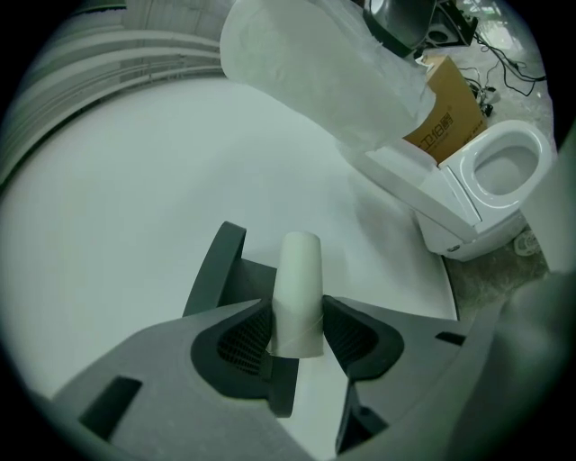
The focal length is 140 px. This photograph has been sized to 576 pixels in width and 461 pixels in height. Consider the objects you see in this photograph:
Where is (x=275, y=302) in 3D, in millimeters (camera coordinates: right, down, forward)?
(-12, 56, 97)

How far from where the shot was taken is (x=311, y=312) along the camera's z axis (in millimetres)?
94

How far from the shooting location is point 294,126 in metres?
0.467

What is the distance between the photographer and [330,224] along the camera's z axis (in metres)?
0.270

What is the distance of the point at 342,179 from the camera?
13.87 inches

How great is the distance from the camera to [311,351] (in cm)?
8.3

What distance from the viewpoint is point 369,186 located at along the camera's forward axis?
0.373m

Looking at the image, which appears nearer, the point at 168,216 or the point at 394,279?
the point at 168,216

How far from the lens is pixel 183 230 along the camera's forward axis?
7.05 inches

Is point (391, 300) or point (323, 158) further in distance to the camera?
point (323, 158)

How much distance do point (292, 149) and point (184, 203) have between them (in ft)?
1.056

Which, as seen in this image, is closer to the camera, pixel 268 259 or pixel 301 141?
pixel 268 259

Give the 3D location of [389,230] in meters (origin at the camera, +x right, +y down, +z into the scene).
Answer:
(0.251, 0.003, 0.303)

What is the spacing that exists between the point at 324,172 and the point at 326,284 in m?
0.285

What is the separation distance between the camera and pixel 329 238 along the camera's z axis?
0.835 feet

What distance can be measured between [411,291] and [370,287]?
5.37 inches

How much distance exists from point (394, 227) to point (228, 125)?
0.612 m

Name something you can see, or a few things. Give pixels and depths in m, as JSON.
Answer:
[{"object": "old tube", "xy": [297, 290], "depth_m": 0.098}]
